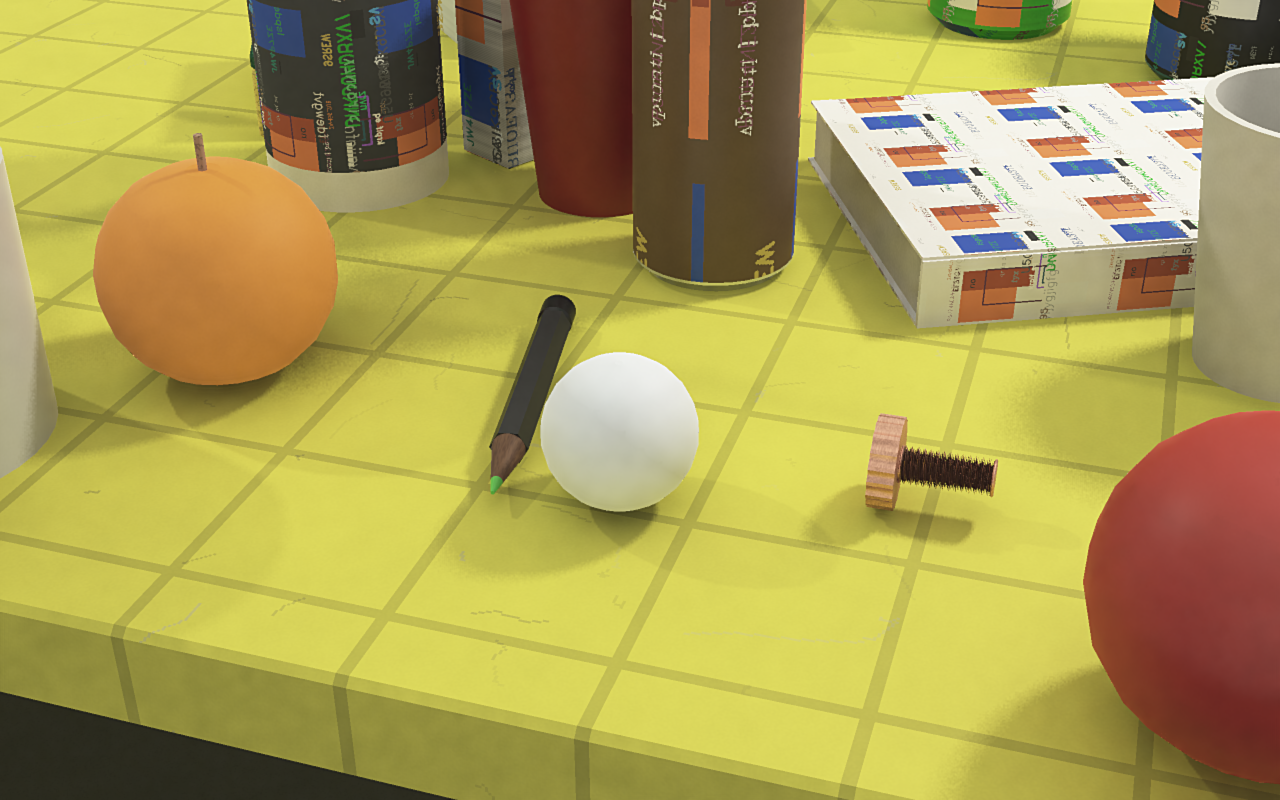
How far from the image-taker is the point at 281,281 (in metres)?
0.44

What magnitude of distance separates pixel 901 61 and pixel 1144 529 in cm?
43.6

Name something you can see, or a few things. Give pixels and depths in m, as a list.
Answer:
- ball (619, 432): 0.385 m

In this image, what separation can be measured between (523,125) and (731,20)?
15.0 centimetres

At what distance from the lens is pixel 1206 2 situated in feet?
2.13

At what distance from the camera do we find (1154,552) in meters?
0.30

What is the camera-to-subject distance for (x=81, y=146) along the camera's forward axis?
62.4 cm

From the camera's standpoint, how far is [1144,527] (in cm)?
30.9

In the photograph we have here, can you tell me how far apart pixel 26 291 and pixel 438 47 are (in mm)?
195

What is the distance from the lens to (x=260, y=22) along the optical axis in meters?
0.55

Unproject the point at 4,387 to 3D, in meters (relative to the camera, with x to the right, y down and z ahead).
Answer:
(-0.165, -0.003, 0.417)

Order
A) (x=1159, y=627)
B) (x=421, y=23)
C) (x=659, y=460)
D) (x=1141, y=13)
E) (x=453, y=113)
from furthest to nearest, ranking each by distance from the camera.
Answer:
1. (x=1141, y=13)
2. (x=453, y=113)
3. (x=421, y=23)
4. (x=659, y=460)
5. (x=1159, y=627)

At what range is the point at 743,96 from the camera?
479mm

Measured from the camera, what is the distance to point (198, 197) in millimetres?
432

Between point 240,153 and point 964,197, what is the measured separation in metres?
0.28

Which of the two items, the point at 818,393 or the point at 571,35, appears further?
the point at 571,35

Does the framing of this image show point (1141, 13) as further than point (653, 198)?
Yes

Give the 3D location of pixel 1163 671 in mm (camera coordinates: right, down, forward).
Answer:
(99, 51, 303)
